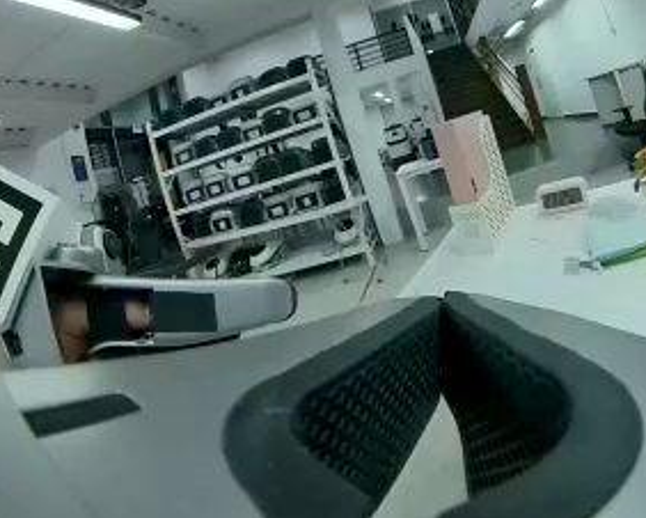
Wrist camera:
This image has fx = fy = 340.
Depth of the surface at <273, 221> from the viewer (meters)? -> ~3.590 meters
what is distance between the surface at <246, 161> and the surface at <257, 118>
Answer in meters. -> ~0.520 meters
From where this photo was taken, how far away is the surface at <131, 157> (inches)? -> ~159.4 inches
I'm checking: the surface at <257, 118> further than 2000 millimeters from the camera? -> yes
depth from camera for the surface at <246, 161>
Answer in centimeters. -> ~372.2 centimeters
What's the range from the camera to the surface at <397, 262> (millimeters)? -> ~3114 millimeters
